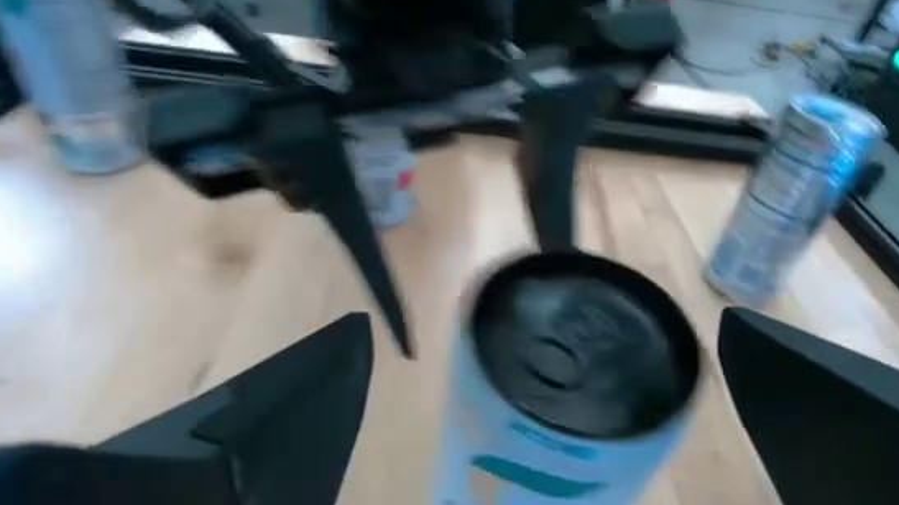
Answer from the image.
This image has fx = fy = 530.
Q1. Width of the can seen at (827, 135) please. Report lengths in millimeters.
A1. Something like 50 millimeters.

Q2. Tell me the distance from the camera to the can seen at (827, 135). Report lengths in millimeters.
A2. About 302 millimeters from the camera.

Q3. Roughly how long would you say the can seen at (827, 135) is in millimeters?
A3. Looks like 140 millimeters.

